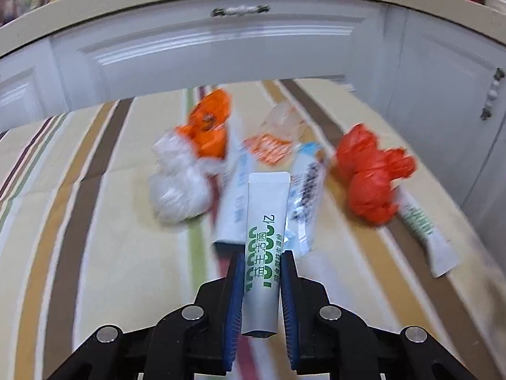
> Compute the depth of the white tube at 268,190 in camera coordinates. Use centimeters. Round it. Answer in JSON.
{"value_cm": 14}
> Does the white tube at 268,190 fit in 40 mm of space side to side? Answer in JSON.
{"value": true}
